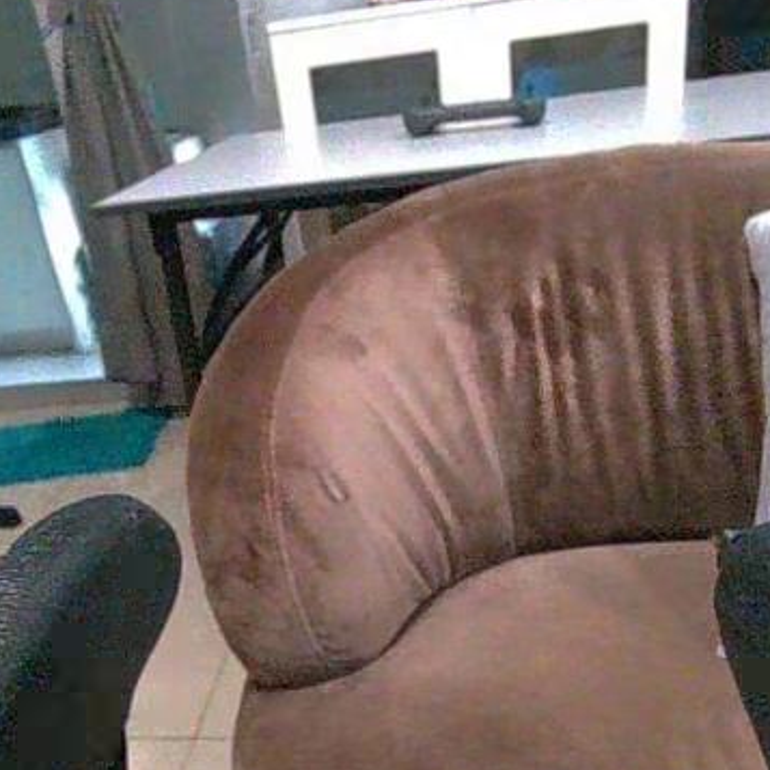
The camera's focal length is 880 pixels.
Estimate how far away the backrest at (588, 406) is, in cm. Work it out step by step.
Actual size ~ 39.8 cm
Endpoints: (502, 172), (638, 540)
Apparent size = sqrt((638 - 502)**2 + (540 - 172)**2) = 392 px
Distance from the camera = focal length * actual size / apparent size = 880 * 39.8 / 392 = 89.3 cm
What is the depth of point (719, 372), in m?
0.832
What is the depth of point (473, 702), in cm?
68.8
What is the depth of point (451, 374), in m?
0.829
